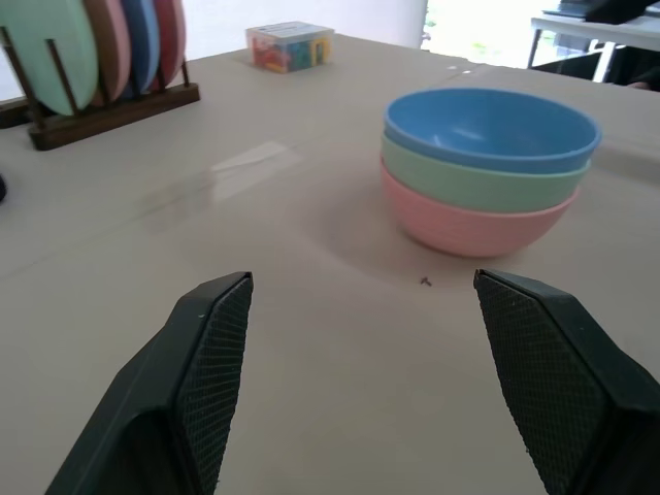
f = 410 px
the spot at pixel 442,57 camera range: 76.2 centimeters
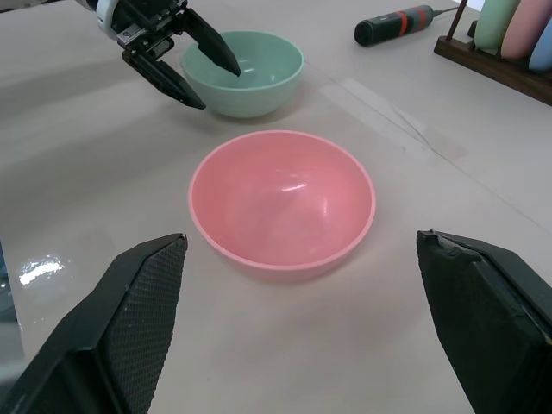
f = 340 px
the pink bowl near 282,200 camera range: 30.0 centimeters
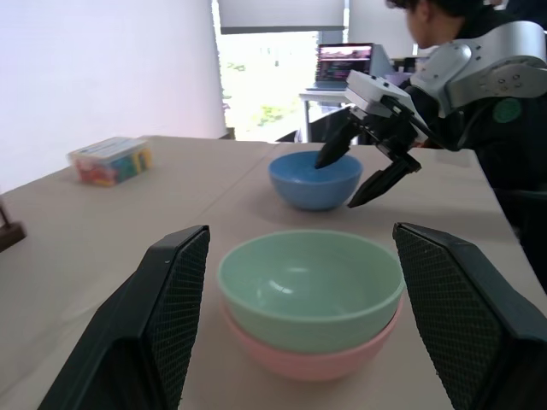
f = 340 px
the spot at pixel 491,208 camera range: 42.6 centimeters
